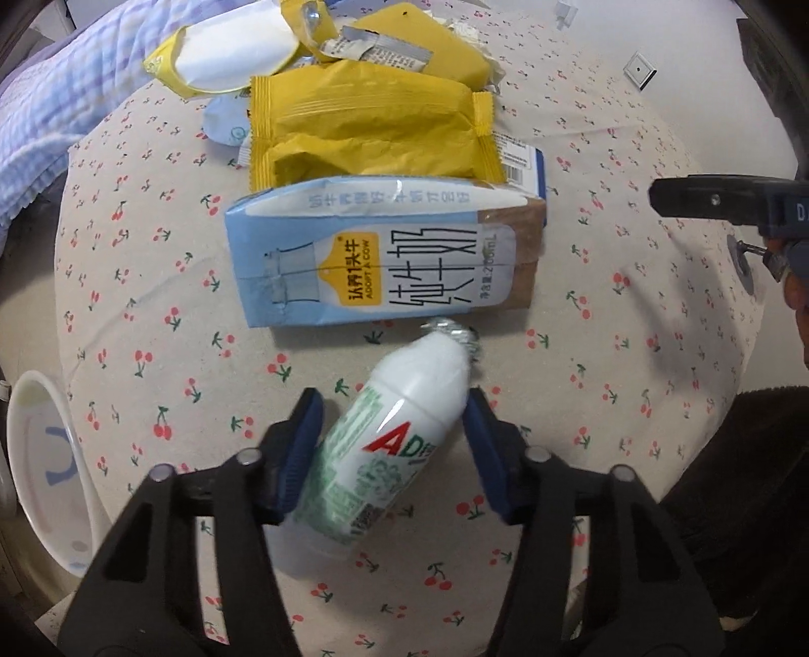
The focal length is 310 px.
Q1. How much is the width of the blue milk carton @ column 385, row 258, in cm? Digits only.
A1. 5.2

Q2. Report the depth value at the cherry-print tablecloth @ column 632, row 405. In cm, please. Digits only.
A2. 13.6

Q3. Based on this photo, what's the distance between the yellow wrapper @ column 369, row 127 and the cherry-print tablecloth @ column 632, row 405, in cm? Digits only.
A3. 20.0

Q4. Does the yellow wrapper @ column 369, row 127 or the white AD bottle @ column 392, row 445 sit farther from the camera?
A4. yellow wrapper

